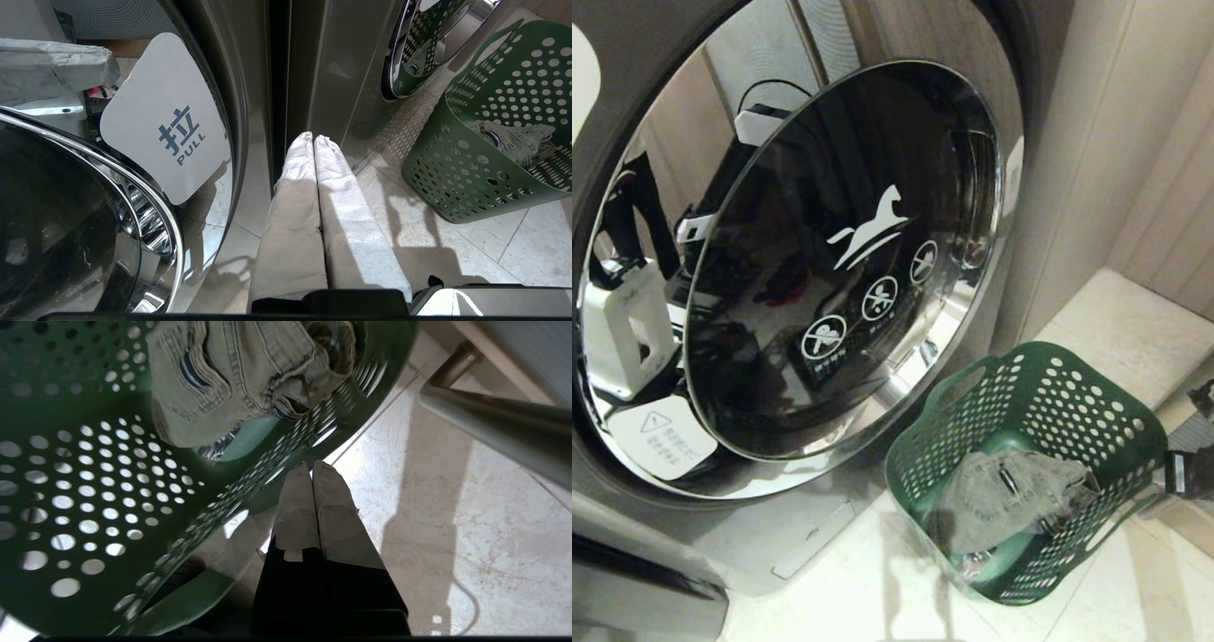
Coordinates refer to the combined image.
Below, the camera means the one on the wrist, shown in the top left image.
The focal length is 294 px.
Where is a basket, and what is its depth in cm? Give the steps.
Pixel: (469, 178)
Endpoints: (486, 37), (486, 218)
Apparent span = 218 - 37 = 181 px
True span ≈ 35.5 cm
Depth = focal length · true span / apparent span = 294 · 35.5 / 181 = 57.7 cm
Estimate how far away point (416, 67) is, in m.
0.404
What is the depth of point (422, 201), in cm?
75.5
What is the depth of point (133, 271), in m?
0.225
